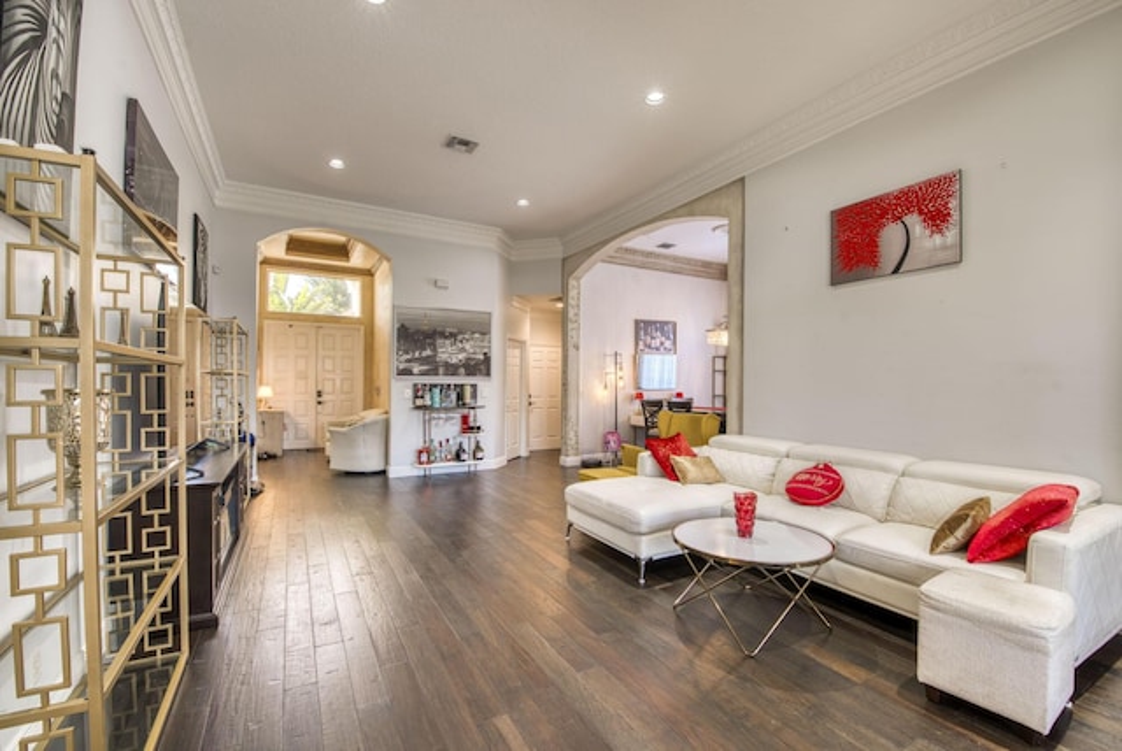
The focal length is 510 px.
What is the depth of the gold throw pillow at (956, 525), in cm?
255.9
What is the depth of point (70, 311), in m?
1.662
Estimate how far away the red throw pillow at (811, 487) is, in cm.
344.9
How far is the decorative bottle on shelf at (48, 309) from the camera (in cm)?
160.1
